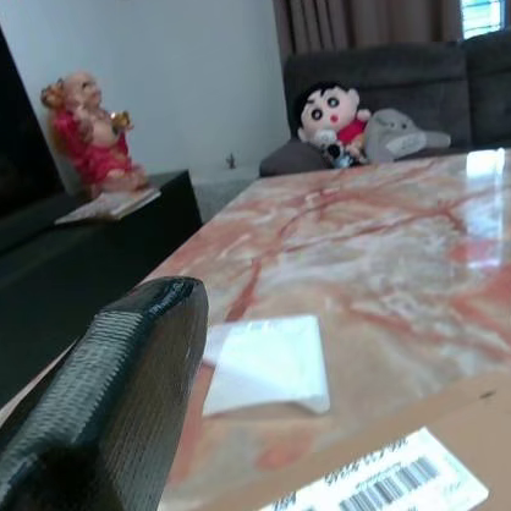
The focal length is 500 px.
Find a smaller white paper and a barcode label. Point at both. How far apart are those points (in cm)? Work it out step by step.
Smaller white paper: at (268, 362), depth ≈ 37.4 cm
Barcode label: at (372, 496), depth ≈ 24.1 cm
Difference in the image plane ≈ 7.4 cm
Depth difference = 37.4 - 24.1 = 13.3 cm
Distance = √(difference in the image plane² + depth difference²) = √(7.4² + 13.3²) = 15.2 cm
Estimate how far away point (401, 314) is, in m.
0.411
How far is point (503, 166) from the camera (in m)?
0.768
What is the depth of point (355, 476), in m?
0.254
